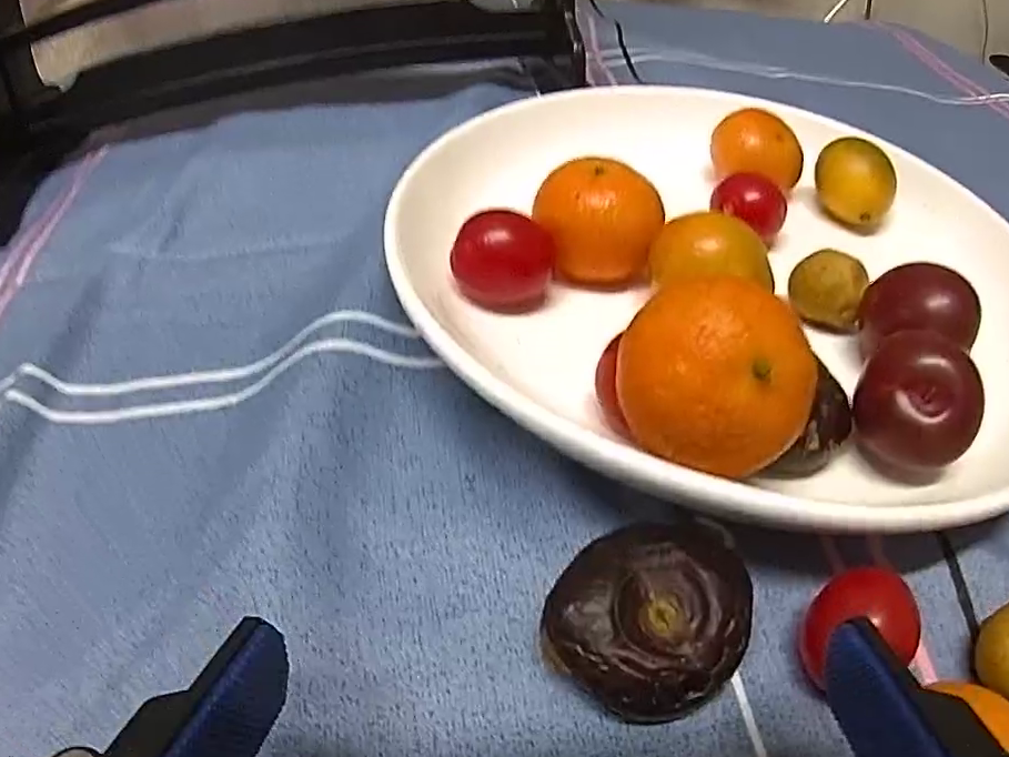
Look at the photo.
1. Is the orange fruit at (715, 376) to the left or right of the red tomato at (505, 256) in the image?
Right.
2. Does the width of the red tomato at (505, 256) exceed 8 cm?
No.
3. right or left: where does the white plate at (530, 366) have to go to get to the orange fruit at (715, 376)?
Right.
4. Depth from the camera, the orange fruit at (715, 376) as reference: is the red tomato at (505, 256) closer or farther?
Farther.
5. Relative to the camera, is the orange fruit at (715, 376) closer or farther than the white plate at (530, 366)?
Closer.
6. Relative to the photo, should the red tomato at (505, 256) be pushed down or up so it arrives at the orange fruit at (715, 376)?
Down.
